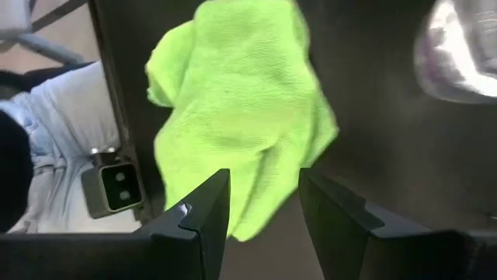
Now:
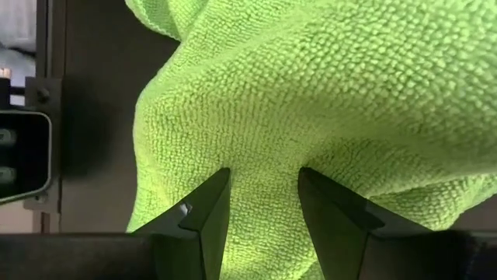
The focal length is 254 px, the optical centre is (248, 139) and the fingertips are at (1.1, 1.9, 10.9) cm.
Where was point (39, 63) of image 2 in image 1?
[121, 141]
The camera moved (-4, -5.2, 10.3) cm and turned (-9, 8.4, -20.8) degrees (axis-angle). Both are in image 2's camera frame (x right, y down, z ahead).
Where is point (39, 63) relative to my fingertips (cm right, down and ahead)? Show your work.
In image 1: (121, 141)
Lens distortion: small
Corrected for the turn = (121, 141) rotated by (9, -8.4, 20.8) degrees = (83, 42)
Disparity in x = 83 - 39 = 44 px
Pixels from centre = 83 - 248 = -165 px
Depth = (focal length · move right - pixels from centre · move ahead) / disparity = (254 · (-4) - (-165) · 10.3) / 44 = (-1016 - (-1699.5)) / 44 = 683.5 / 44 = 15.5 cm
Right of the camera ≈ -12.9 cm
Down from the camera ≈ -4.7 cm
From the fingertips = (right, down, depth) - fingertips = (-12.9, -4.7, 15.5) - (1.1, 1.9, 10.9) = (-14.0, -6.6, 4.6) cm
Between the fingers? no
